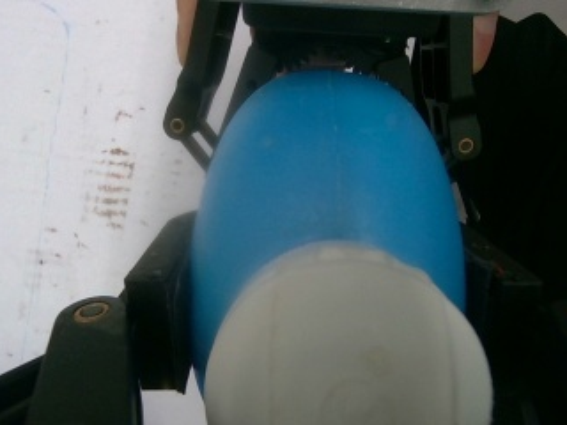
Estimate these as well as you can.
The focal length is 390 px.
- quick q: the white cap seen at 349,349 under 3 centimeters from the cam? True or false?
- False
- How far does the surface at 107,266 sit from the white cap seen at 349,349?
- 34.0 centimeters
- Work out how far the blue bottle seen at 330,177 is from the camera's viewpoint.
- 6.7 centimeters
